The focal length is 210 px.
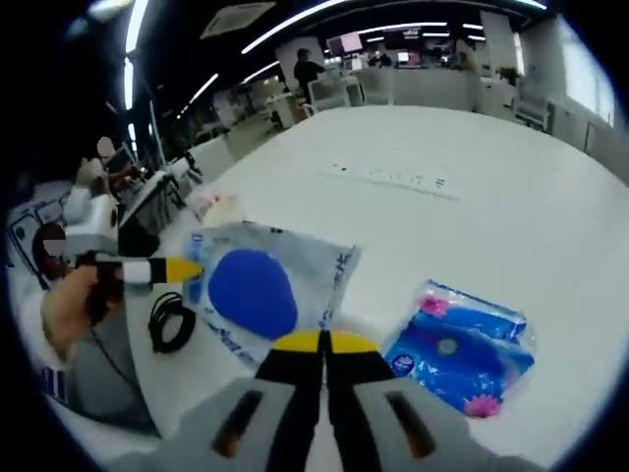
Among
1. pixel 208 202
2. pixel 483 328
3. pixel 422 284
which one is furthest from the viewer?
pixel 208 202

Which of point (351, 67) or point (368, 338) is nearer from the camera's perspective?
point (368, 338)

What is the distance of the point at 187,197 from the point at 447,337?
38.9cm

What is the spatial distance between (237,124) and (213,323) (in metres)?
5.58

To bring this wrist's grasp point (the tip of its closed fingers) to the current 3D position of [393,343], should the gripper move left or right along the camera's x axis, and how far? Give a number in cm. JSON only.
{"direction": "right", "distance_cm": 5.4}

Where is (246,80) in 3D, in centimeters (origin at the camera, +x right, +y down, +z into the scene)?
(-193.1, -397.6, 372.7)

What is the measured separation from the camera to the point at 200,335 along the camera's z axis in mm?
235

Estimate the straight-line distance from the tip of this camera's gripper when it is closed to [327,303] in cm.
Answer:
2.4

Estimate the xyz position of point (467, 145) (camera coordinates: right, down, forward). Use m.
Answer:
(0.345, -0.227, 0.367)

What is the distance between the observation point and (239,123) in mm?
4374

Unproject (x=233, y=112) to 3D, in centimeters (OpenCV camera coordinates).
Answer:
(-229.6, -323.1, 415.7)

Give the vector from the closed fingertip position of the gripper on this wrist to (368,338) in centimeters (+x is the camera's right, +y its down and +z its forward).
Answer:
(3.2, 4.2, 5.5)

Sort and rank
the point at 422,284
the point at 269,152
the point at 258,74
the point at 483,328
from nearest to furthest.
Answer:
the point at 483,328
the point at 422,284
the point at 269,152
the point at 258,74

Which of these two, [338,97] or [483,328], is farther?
[338,97]

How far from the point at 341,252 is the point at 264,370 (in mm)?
100

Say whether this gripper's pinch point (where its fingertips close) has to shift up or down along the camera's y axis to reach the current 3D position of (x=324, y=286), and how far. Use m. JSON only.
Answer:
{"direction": "up", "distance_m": 0.020}

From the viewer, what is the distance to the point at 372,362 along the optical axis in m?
0.07

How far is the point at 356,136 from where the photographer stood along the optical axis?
0.54 metres

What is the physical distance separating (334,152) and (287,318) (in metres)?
0.45

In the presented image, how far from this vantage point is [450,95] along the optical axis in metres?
0.72

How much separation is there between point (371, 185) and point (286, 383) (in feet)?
1.12

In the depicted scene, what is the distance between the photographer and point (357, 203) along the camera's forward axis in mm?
329

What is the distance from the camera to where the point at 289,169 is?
19.71 inches

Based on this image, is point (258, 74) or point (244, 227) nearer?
point (244, 227)

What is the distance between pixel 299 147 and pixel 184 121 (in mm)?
5423

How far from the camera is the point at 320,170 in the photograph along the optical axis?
0.45 meters

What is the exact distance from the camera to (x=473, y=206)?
0.25 metres
